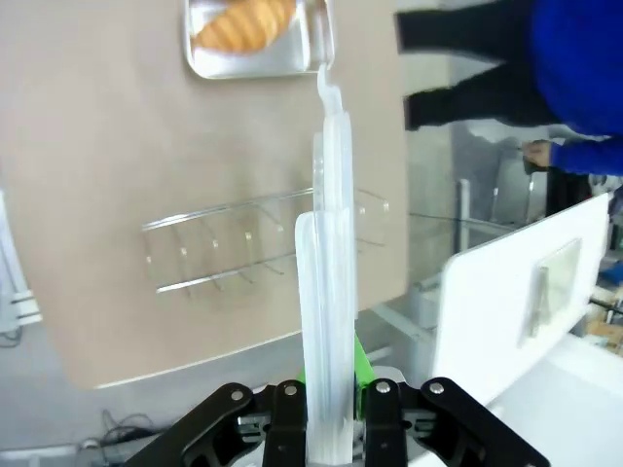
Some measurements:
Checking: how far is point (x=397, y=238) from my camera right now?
Approximately 59.7 cm.
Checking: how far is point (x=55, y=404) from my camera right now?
Approximately 116.9 cm.
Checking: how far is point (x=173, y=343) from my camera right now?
Approximately 46.5 cm.
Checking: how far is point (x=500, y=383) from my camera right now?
Approximately 98.3 cm.
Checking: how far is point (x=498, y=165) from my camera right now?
Approximately 199.8 cm.
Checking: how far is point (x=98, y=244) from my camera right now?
Approximately 39.0 cm.
